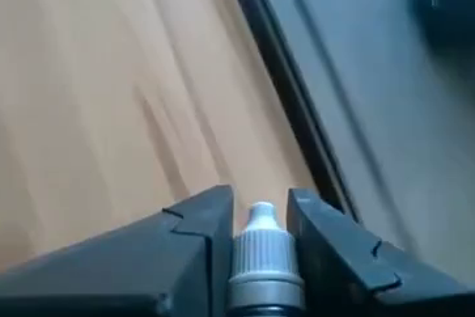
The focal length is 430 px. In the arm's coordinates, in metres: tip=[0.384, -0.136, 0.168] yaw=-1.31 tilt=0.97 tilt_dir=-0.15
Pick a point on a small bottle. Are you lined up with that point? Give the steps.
Small bottle: at (266, 305)
Going straight down, the gripper lands at: (83, 291)
Offset right in the image ≈ -0.012 m (measured parallel to the ground, though from here the point appears right of the landing spot)
Offset up in the image ≈ -0.027 m
Image right, in the arm's axes = (cos(yaw), sin(yaw)) = (cos(-1.31), sin(-1.31)) = (0.258, -0.966)
Image up, in the arm's axes = (-sin(yaw), cos(yaw)) = (0.966, 0.258)
Move = offset right × image right + offset up × image up = -0.012 × (0.258, -0.966) + (-0.027) × (0.966, 0.258) = (-0.029, 0.005) m
New position = tip + move = (0.384, -0.136) + (-0.029, 0.005) = (0.355, -0.131) m
Distance to move = √((-0.029)² + 0.005²) = 0.029 m
Lined up (within 0.02 m)? 0.029 ≥ 0.02, so no
